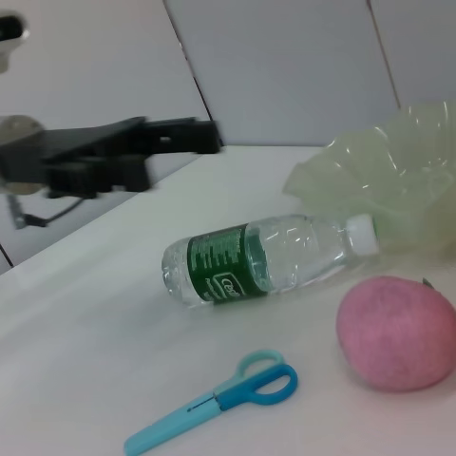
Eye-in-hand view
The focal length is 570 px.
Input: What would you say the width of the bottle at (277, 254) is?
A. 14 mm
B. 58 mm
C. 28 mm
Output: B
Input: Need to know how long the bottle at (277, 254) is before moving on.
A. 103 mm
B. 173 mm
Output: B
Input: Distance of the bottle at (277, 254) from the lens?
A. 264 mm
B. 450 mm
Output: B
